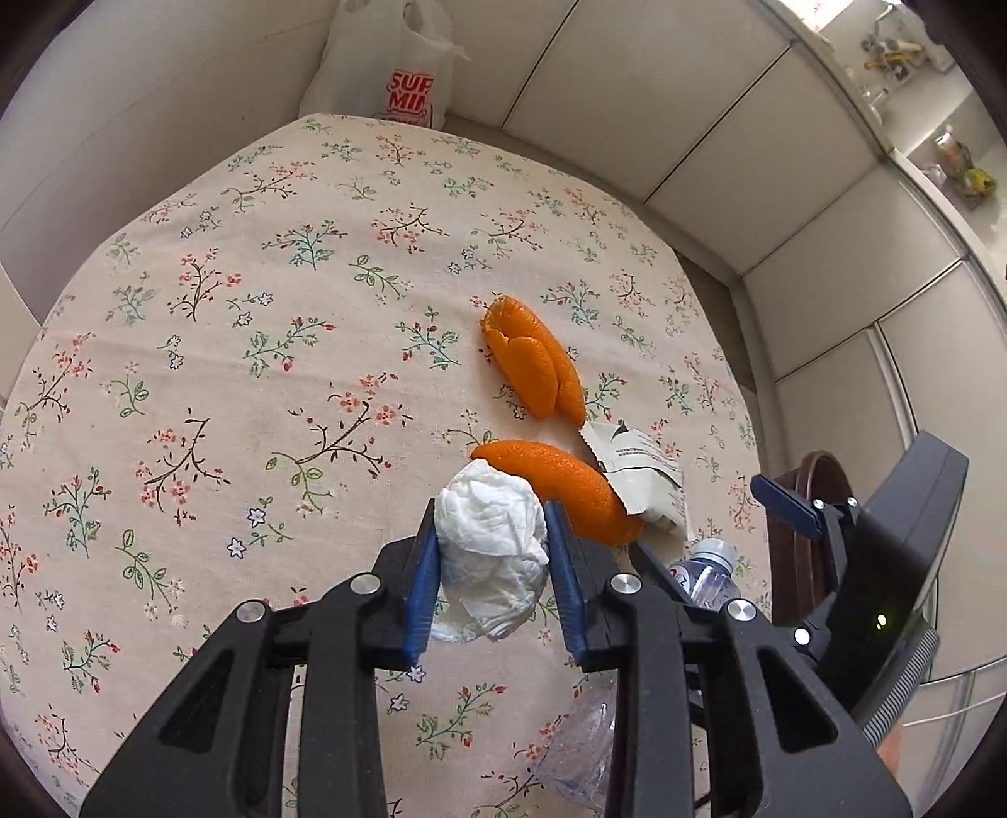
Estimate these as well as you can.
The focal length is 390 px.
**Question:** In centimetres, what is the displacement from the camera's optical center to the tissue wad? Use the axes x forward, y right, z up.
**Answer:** (9.4, -0.1, -3.5)

